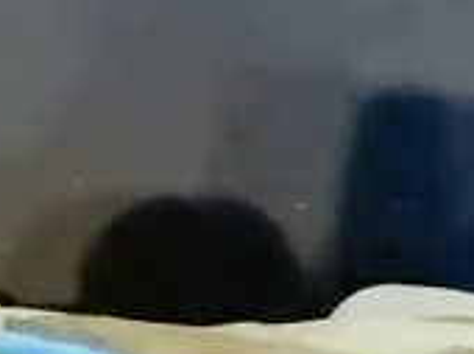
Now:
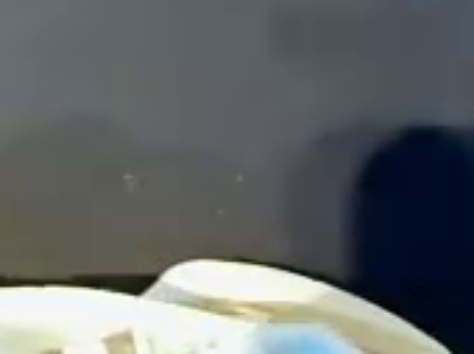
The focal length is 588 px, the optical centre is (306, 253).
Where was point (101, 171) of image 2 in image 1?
[260, 189]
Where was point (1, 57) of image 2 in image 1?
[120, 42]
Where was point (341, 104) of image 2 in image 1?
out of view
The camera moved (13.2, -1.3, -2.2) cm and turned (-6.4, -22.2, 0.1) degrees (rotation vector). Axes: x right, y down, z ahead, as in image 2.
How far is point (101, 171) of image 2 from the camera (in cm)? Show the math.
Same point in image 1: (260, 189)
Lens distortion: too large to triangulate
Estimated depth ≈ 20.2 cm
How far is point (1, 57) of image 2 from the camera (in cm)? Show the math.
Same point in image 1: (120, 42)
Lens distortion: too large to triangulate
Estimated depth ≈ 20.5 cm
